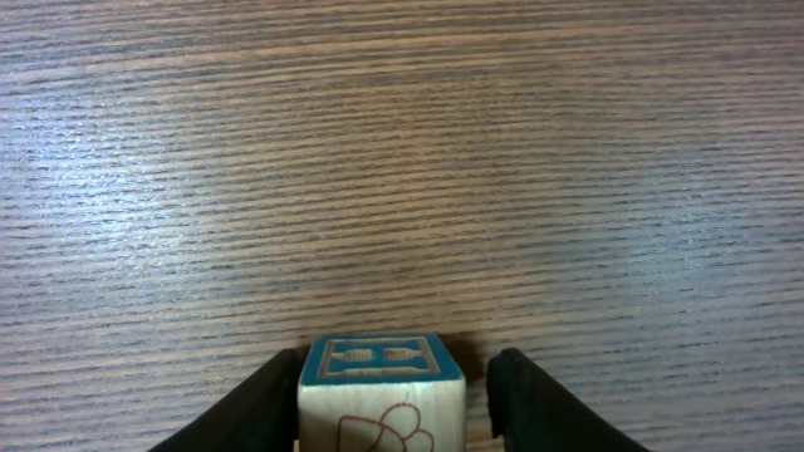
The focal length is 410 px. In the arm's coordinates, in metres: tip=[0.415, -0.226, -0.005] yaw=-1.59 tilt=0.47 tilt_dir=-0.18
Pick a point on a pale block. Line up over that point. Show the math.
Pale block: at (381, 383)
Going straight down, the gripper lands at: (399, 371)
Gap right in the image ≈ -0.005 m
Gap up in the image ≈ 0.006 m, after correcting for the viewing angle (in raw pixels, the point is below the landing spot)
Image right, in the arm's axes = (cos(yaw), sin(yaw)) = (cos(-1.59), sin(-1.59)) = (-0.019, -1.000)
Image up, in the arm's axes = (-sin(yaw), cos(yaw)) = (1.000, -0.019)
Move = gap right × image right + gap up × image up = -0.005 × (-0.019, -1.000) + 0.006 × (1.000, -0.019) = (0.006, 0.005) m
Target = tip + move = (0.415, -0.226) + (0.006, 0.005) = (0.421, -0.221) m
Distance to move = √(0.006² + 0.005²) = 0.008 m
Lined up to begin with (within 0.02 m)? 0.008 < 0.02, so yes
